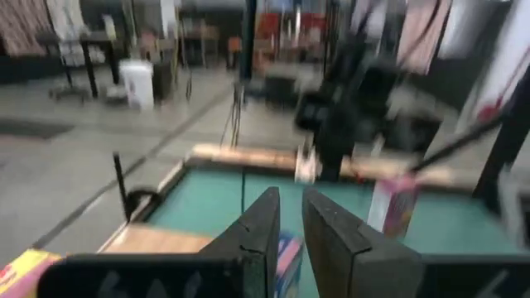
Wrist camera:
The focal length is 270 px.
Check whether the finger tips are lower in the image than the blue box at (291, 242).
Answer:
no
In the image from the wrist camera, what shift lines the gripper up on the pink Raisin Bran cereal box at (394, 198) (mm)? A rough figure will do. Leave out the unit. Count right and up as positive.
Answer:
209, -178
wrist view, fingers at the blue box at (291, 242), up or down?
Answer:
down
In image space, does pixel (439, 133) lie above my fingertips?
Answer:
yes
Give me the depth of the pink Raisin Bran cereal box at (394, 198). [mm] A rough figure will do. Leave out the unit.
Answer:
461
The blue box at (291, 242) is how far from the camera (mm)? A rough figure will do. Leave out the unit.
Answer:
323
